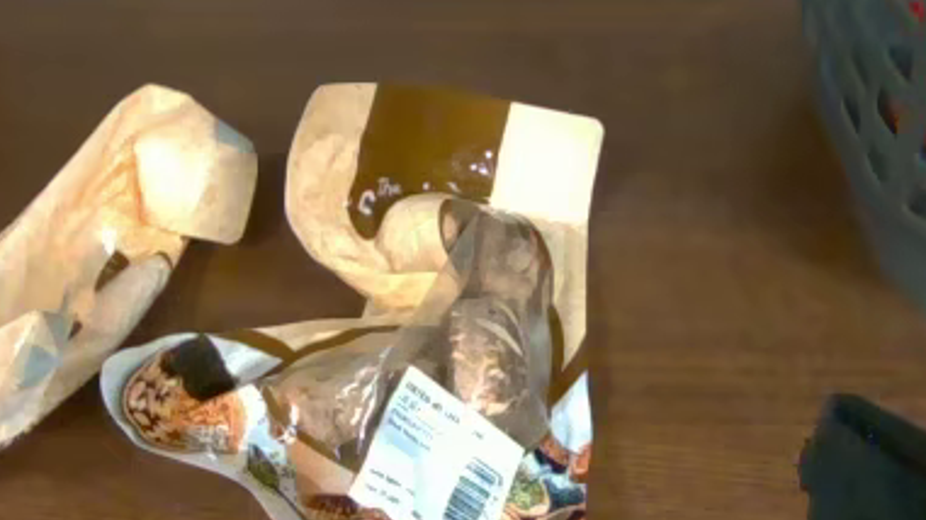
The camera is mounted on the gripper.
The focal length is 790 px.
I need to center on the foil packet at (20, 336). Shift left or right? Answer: To line up with the foil packet at (20, 336), the gripper must shift left.
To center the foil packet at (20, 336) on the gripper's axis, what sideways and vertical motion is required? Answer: In the end effector's frame, pointing the fingers straight at the foil packet at (20, 336) calls for a shift of 123 millimetres to the left and 84 millimetres down.
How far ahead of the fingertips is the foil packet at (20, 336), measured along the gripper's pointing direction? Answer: In the pointing direction, the distance still to close between the jaws and the foil packet at (20, 336) is 126 millimetres.
